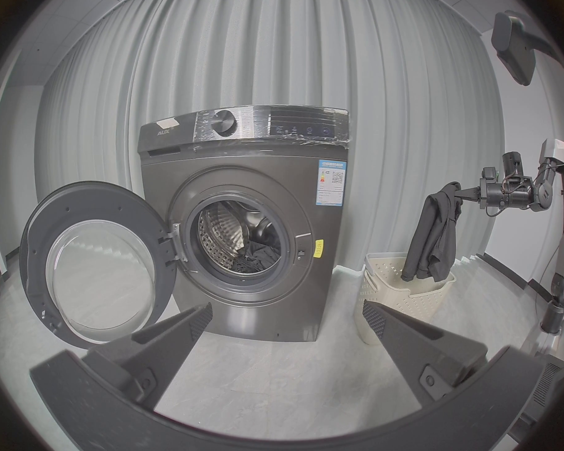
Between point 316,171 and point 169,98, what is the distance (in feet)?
3.534

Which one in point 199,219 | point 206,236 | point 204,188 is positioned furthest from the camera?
point 206,236

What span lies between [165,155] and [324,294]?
642 mm

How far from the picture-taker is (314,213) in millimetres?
403

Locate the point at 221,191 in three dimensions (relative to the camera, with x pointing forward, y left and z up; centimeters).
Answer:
(40.2, 15.9, 8.8)

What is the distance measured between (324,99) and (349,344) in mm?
1297

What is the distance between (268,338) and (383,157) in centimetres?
115.1

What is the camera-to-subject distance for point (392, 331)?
64mm

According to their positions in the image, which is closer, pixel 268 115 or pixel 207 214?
pixel 268 115

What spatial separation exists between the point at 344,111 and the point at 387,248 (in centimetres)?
102.0

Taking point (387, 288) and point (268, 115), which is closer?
point (268, 115)

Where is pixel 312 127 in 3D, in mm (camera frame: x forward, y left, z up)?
(325, -68, 222)

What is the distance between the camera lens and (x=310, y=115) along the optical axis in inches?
12.59

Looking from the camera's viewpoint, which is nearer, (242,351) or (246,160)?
(246,160)

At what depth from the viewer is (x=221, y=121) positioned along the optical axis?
0.319 meters

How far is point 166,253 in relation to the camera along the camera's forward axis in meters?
0.415

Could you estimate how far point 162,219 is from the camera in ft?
1.331

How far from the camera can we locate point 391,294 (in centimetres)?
45.3

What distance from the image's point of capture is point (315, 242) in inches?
16.97

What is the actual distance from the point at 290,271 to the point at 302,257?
60mm

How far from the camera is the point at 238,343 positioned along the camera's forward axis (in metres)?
0.597

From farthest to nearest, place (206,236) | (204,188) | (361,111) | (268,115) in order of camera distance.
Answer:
1. (361,111)
2. (206,236)
3. (204,188)
4. (268,115)

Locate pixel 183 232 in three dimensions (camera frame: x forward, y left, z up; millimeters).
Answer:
(447, 304, -22)
